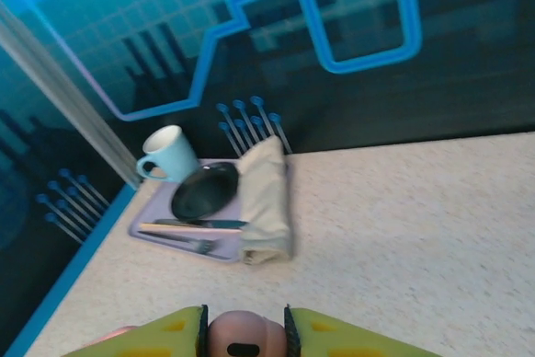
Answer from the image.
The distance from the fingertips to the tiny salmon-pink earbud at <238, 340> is 1.0 centimetres.
